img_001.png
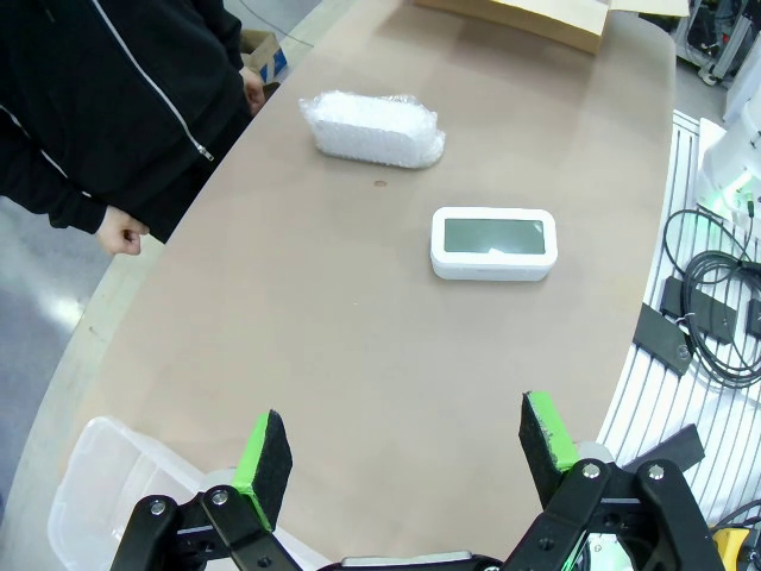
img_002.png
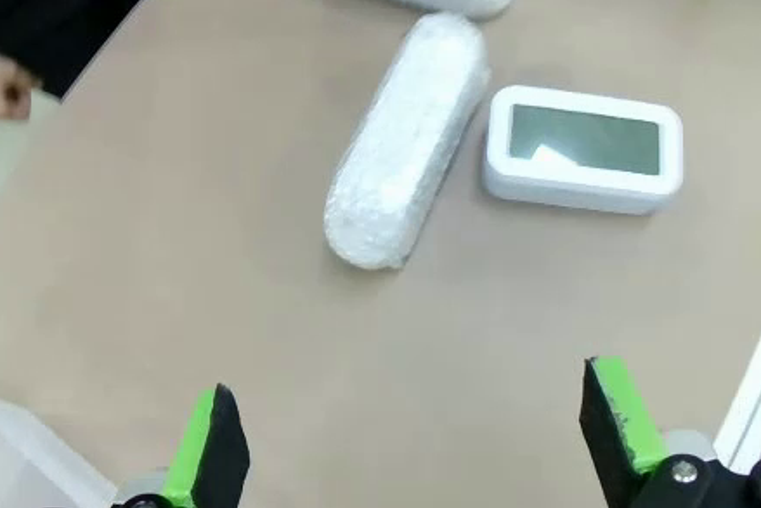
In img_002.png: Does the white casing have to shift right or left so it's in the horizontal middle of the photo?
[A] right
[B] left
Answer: [B]
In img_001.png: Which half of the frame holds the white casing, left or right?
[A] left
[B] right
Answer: [B]
